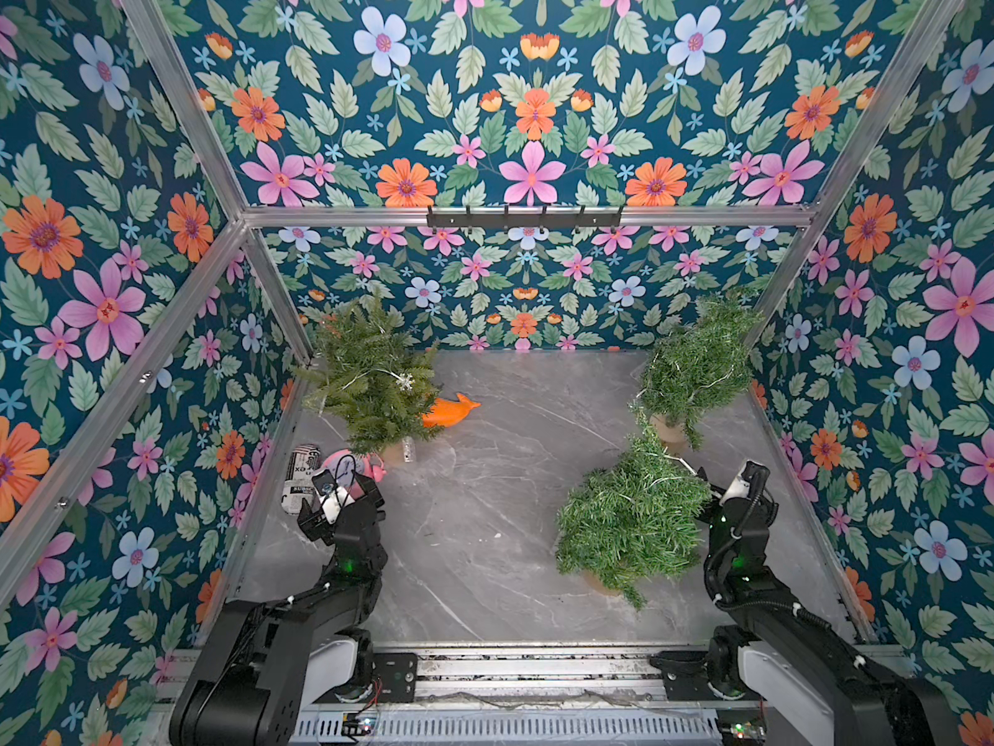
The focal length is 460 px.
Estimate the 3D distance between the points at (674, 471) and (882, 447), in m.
0.532
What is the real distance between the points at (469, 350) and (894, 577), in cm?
100.3
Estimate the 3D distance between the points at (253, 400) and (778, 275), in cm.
124.7
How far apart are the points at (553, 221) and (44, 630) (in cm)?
101.8
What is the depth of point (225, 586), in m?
0.902
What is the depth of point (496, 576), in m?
0.863
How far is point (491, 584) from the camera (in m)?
0.857
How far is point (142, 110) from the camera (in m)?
0.714
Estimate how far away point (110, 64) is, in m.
0.661
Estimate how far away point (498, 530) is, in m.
0.919
